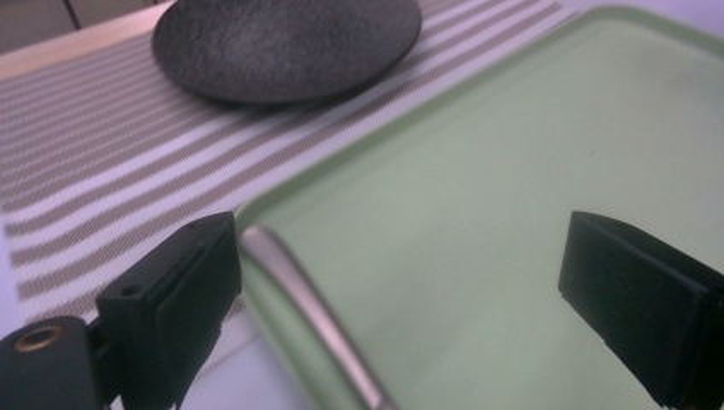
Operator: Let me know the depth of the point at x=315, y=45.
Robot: ~0.285m
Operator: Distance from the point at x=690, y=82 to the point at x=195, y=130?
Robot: ~0.355m
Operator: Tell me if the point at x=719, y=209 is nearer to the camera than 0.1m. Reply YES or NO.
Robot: NO
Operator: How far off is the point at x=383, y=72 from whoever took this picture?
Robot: ~0.252m
